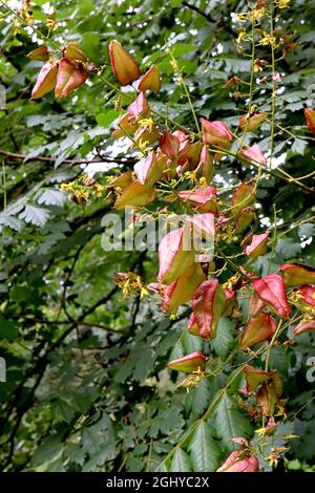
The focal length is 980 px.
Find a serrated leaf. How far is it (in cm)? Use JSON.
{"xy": [231, 422], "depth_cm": 87.4}
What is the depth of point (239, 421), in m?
0.876
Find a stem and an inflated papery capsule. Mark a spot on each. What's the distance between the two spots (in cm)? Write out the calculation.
Stem: at (191, 106), depth ≈ 75.9 cm
Inflated papery capsule: at (208, 307), depth ≈ 69.9 cm
Gap across the image ≈ 15.3 cm
Depth gap = 75.9 − 69.9 = 6.0 cm
Distance = √(gap across the image² + depth gap²) = √(15.3² + 6.0²) = 16.4 cm
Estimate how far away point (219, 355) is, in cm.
90.9
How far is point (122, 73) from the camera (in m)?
0.752
